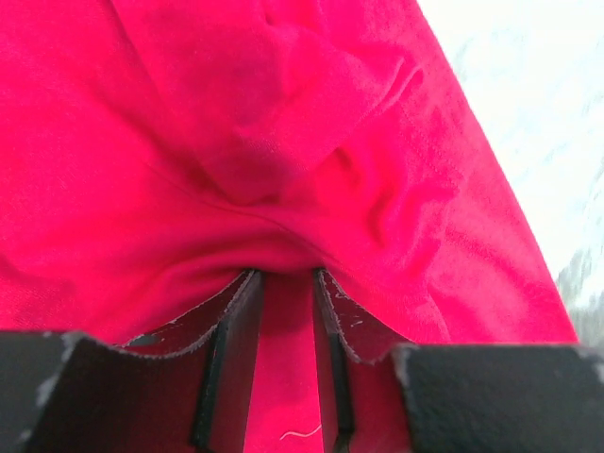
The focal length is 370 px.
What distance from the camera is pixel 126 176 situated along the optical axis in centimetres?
12.5

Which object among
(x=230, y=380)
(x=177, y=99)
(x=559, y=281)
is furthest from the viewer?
(x=559, y=281)

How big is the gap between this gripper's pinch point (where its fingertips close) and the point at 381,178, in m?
0.06

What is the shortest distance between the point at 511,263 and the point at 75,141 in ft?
0.66

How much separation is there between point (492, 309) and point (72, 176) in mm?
197

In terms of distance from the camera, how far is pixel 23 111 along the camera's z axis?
11.2cm

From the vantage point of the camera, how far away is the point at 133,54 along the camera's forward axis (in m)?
0.12

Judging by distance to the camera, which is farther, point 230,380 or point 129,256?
point 129,256

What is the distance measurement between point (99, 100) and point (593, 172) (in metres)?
0.27

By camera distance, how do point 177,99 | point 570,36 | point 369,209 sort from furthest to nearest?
point 570,36 > point 369,209 > point 177,99

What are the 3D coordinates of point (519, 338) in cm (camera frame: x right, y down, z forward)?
(12.0, 6.0, 20.0)

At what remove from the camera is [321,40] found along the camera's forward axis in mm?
132

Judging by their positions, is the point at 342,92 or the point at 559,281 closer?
the point at 342,92

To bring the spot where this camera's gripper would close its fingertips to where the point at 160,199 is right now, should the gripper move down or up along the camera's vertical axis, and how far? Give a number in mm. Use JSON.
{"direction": "up", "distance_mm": 28}

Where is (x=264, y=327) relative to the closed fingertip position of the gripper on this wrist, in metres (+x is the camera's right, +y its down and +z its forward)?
(-0.009, 0.023, 0.003)

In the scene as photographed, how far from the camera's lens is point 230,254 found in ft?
0.45

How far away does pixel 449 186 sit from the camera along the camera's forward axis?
0.17m

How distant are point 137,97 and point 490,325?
19.2 cm

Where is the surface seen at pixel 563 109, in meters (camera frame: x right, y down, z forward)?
(0.151, -0.068, 0.209)

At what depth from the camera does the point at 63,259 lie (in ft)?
0.39

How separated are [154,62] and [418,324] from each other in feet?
0.47

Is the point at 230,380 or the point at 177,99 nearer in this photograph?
the point at 230,380

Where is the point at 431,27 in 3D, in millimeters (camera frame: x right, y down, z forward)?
(59, -91, 165)

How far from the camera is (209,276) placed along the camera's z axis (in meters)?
0.14

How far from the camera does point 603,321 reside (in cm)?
26.7

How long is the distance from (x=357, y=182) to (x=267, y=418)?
0.11m

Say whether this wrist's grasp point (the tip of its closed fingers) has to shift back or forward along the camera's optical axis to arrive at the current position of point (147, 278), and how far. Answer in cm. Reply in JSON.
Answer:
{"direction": "back", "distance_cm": 1.9}
